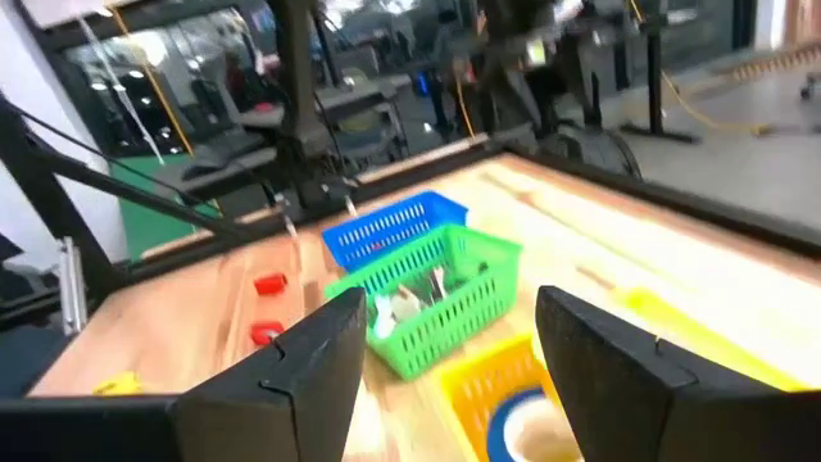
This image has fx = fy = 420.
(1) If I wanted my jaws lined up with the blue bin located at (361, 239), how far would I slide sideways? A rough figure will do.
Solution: Left: 8 centimetres.
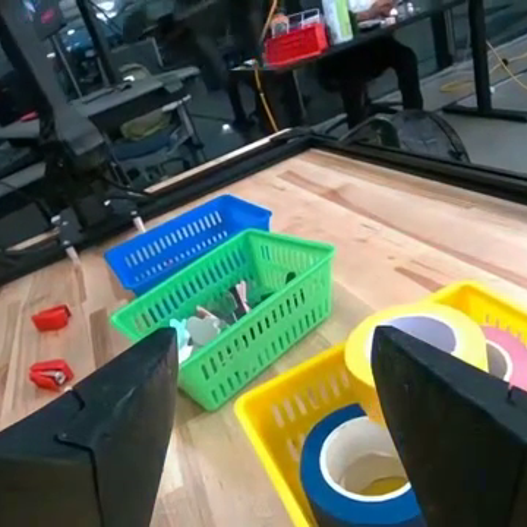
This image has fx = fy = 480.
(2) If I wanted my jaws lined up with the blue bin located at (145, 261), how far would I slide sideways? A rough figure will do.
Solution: Left: 11 centimetres.
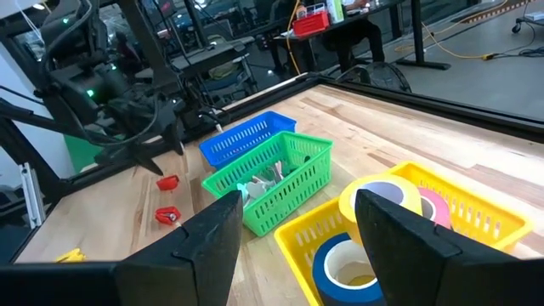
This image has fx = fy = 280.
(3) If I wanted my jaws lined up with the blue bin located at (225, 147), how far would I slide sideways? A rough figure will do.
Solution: Left: 11 centimetres.
